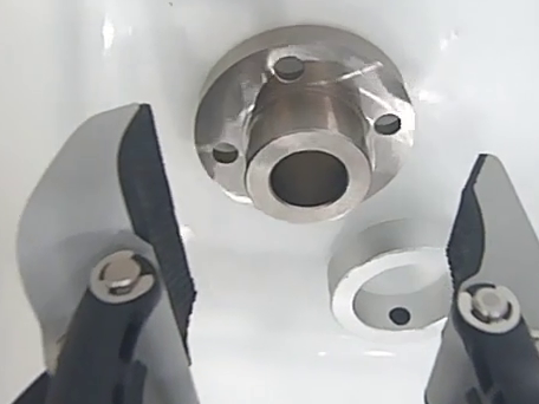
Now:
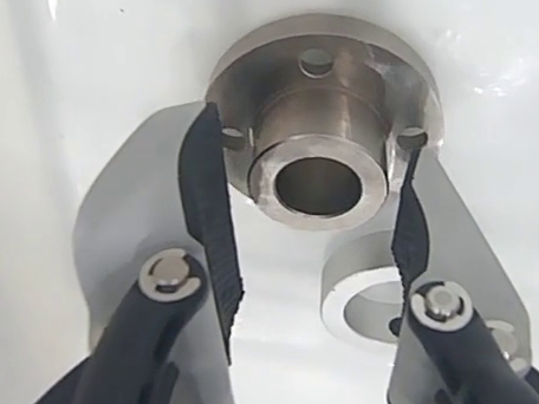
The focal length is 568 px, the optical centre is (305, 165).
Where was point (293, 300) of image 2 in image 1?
[299, 293]
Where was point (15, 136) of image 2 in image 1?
[32, 131]
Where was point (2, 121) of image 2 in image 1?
[20, 115]
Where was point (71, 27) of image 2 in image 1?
[107, 19]
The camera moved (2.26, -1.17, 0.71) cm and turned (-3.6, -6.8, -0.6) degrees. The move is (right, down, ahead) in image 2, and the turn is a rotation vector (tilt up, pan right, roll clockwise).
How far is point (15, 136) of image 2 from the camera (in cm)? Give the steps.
Match in image 1: (32, 131)
Lens distortion: small
Without the rotation = (32, 131) rotated by (3.6, 6.8, 0.6) degrees = (110, 95)
Disparity in x = 110 − 15 = 95 px
Pixels from centre = 110 − 305 = -195 px
Depth = (focal length × move right − pixels from centre × move ahead) / disparity = (568 × 2.26 − (-195) × 0.71) / 95 = (1283.68 − (-138.45)) / 95 = 1422.13 / 95 = 15.0 cm
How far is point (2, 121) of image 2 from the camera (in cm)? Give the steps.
Match in image 1: (20, 115)
Lens distortion: small
Without the rotation = (20, 115) rotated by (3.6, 6.8, 0.6) degrees = (99, 80)
Disparity in x = 99 − 2 = 97 px
Pixels from centre = 99 − 305 = -206 px
Depth = (focal length × move right − pixels from centre × move ahead) / disparity = (568 × 2.26 − (-206) × 0.71) / 97 = (1283.68 − (-146.26)) / 97 = 1429.94 / 97 = 14.7 cm
